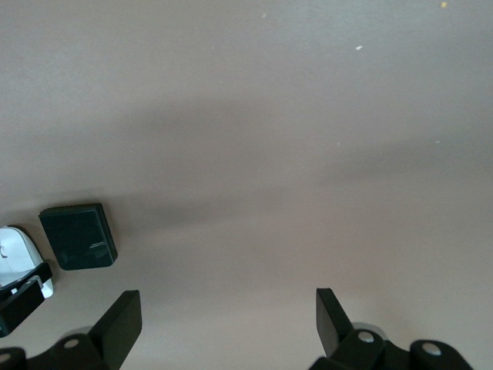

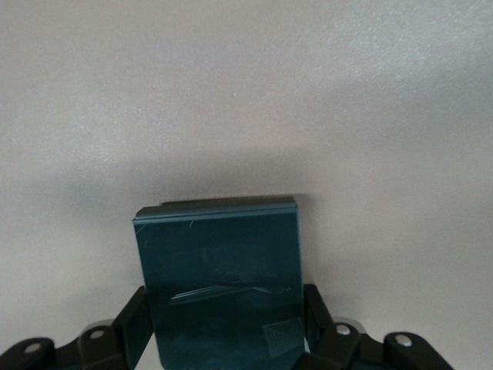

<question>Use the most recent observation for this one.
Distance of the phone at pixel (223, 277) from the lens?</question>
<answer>roughly 12.9 cm</answer>
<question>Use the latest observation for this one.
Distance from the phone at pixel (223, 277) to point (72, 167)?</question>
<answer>roughly 9.3 cm</answer>
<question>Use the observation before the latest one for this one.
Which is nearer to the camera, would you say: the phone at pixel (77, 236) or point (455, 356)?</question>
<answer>point (455, 356)</answer>
